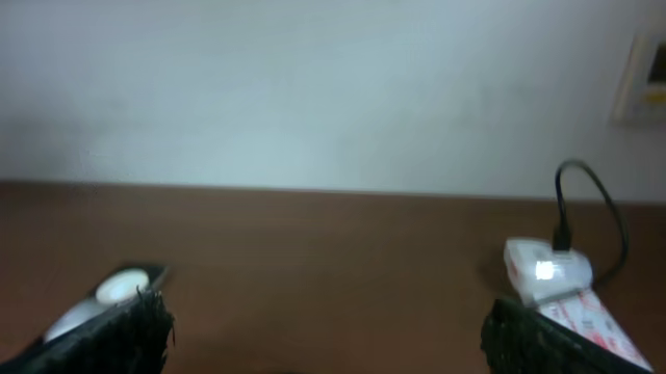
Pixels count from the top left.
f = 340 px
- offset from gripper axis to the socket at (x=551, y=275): 21.5 centimetres right, then 14.5 centimetres down.
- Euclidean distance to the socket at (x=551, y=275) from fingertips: 32.2 centimetres.
